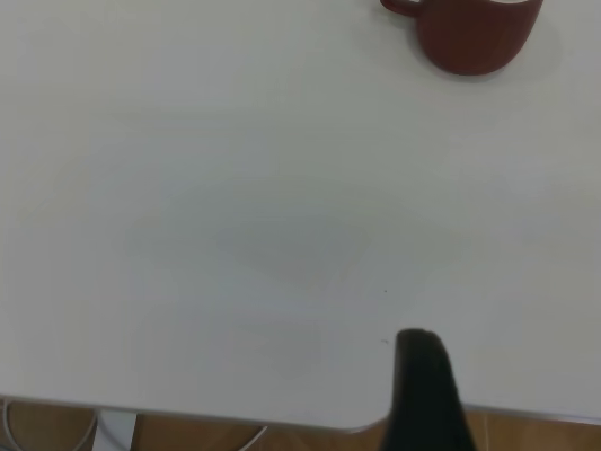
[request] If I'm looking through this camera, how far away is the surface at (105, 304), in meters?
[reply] 0.475 meters.
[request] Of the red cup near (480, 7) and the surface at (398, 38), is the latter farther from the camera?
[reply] Yes.
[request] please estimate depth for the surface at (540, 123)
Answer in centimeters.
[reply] 56.1 centimeters.
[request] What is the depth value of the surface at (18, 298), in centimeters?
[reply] 47.2 centimeters.
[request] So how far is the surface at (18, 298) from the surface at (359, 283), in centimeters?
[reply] 23.2 centimeters.
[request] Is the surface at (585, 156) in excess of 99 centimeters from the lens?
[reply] No.
